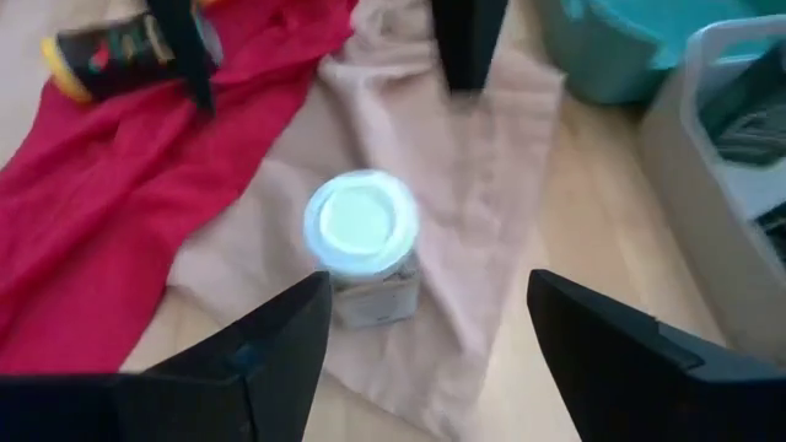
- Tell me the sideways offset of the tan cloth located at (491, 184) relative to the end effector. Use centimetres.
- right by 5.4 centimetres
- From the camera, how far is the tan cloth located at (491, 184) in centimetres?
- approx. 27.2 centimetres
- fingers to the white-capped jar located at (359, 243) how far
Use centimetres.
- approx. 4.7 centimetres
